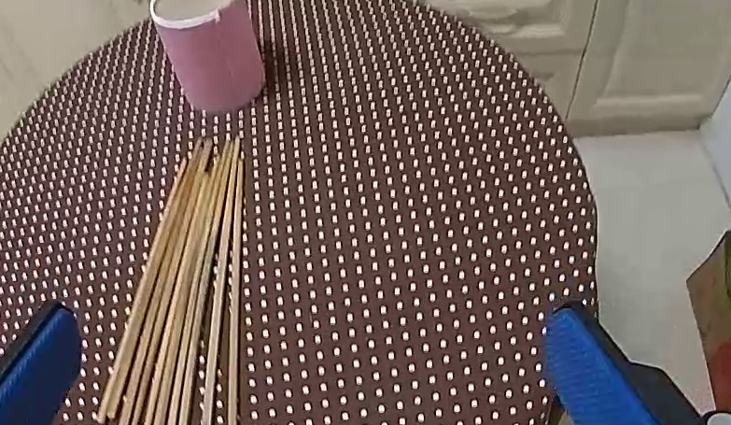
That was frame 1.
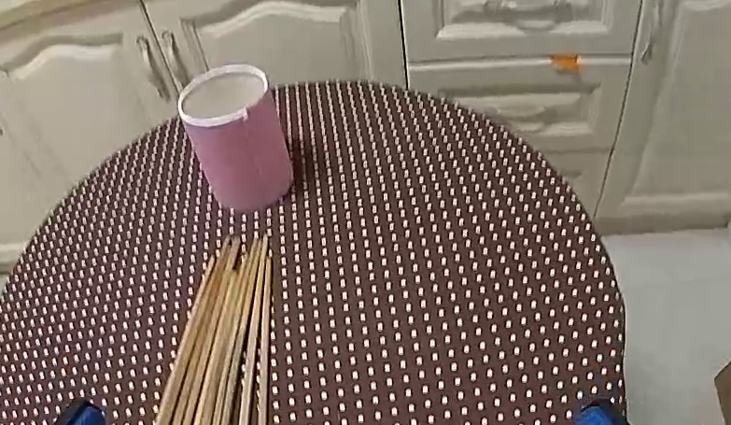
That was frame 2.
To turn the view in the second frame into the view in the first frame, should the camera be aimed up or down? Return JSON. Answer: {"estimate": "down"}
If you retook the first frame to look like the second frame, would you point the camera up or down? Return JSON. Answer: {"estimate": "up"}
